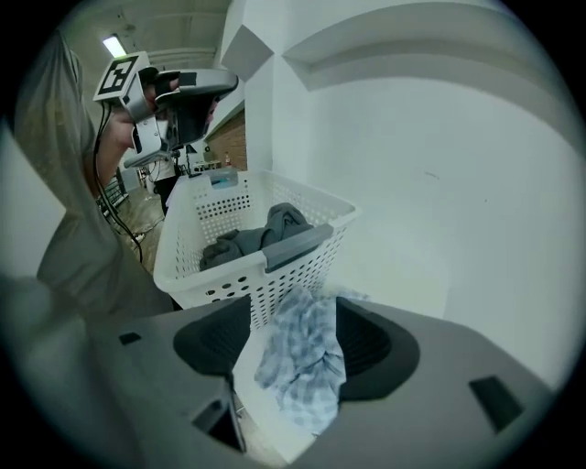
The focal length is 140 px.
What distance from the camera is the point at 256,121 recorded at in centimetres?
59.8

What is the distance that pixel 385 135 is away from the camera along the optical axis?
34.3cm

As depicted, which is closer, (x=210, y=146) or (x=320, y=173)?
(x=320, y=173)

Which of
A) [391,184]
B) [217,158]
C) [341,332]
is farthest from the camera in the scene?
[217,158]

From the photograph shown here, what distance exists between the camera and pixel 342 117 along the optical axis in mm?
430

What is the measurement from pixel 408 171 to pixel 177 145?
56.9 centimetres

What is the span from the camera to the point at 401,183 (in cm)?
36.2

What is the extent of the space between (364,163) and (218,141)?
9.126 ft

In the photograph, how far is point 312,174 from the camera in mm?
675

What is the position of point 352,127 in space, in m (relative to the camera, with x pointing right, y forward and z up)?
(0.223, 0.421, 0.395)

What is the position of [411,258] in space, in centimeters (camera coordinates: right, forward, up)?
(42.3, 39.8, -9.2)

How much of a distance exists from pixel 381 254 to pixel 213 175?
644 millimetres

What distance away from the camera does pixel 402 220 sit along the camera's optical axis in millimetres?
395

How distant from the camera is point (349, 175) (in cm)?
51.2

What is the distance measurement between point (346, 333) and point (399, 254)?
511 millimetres

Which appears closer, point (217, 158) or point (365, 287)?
point (365, 287)

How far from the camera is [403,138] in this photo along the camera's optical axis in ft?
0.994

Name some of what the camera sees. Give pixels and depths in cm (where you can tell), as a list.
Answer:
- white table [412,267]: 40.0 cm
- checked cloth [301,363]
- basket [196,270]
